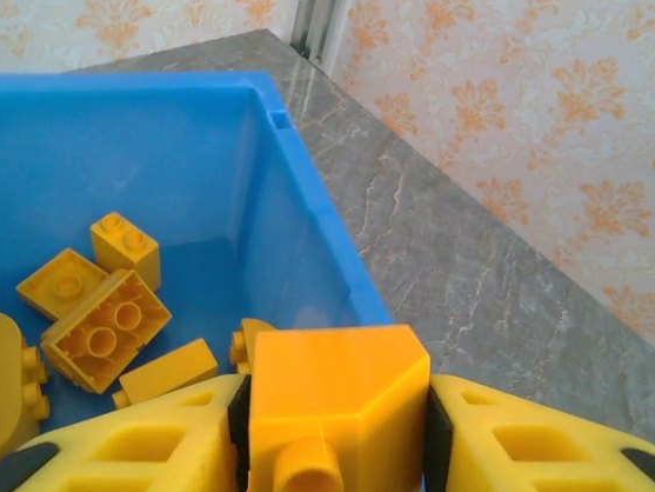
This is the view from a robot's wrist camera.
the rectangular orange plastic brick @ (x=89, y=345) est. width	3.4 cm
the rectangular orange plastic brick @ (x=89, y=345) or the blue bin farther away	the blue bin
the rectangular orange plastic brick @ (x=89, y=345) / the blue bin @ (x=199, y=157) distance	10.1 cm
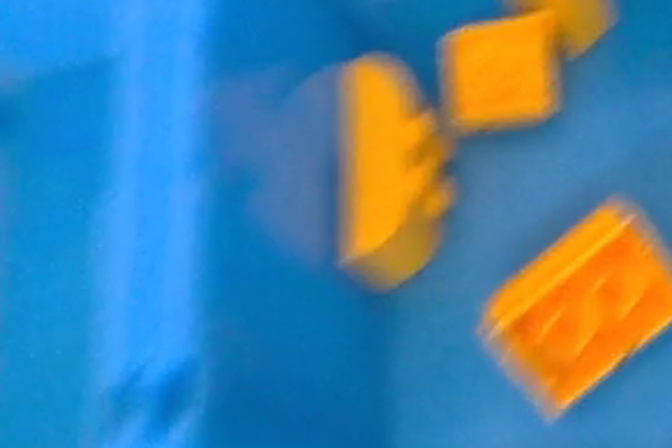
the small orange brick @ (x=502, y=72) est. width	3.6 cm
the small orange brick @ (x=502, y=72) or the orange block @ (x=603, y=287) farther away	the small orange brick
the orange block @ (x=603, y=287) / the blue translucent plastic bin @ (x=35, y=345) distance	20.7 cm
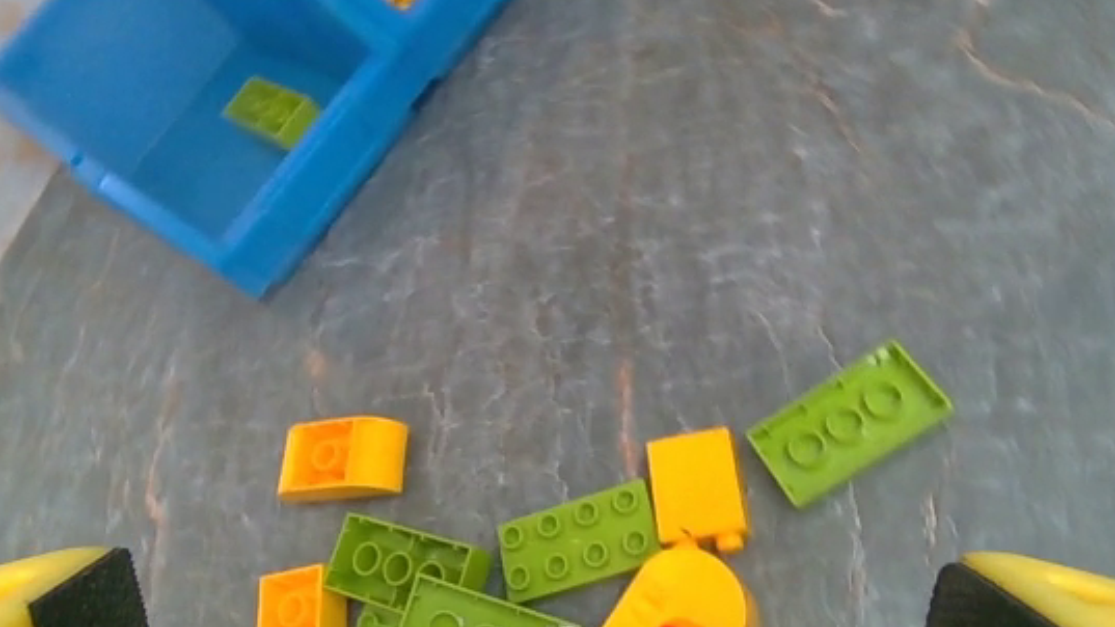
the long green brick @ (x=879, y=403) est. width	3.4 cm
